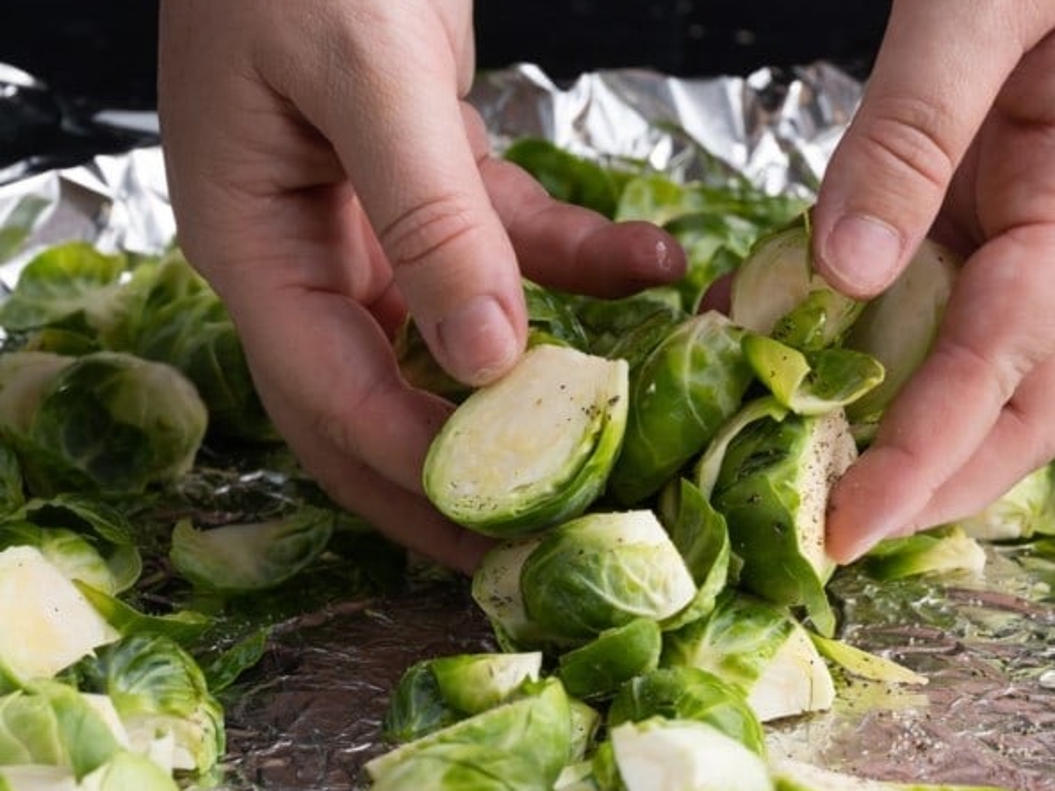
From this vantage point, how far off is the seasoned sprout @ column 530, row 444 in metres? Number only.
0.643

Let me check the distance from the brussels sprout @ column 785, row 508 to the surface at column 148, row 690. In metres, please. Number only.
0.126

Camera-to-brussels sprout @ column 785, row 508 range in metres? Number only.
0.657

how far away is the surface at column 148, row 690 from the camera in this shot
In metres, please. Number only.
0.638

Give me the depth of the surface at column 1022, row 114. In metres, please. Number only.
0.687

